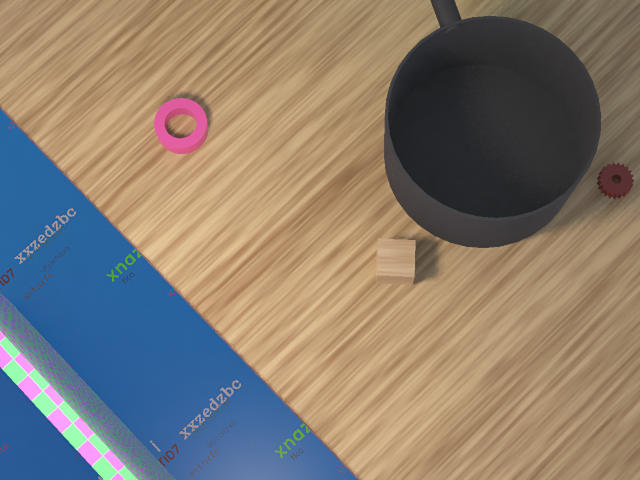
<question>Checking: how far is the pot seen at (488,128) from my camera right now?</question>
<answer>Its depth is about 1.43 m.</answer>
<question>how far apart the pot seen at (488,128) and the cube seen at (395,261)</question>
<answer>It's about 0.18 m.</answer>
<question>From where this photo was taken, how far away is point (195,424)?</question>
<answer>2.24 m from the camera.</answer>
<question>distance the gear seen at (618,174) and point (513,54)</question>
<answer>That's roughly 0.16 m.</answer>
<question>How far into the scene is the cube seen at (395,261), counting from the camera?</question>
<answer>Approximately 1.37 m.</answer>
<question>Tell me the distance from the camera to the gear seen at (618,174).</question>
<answer>Its depth is about 1.41 m.</answer>
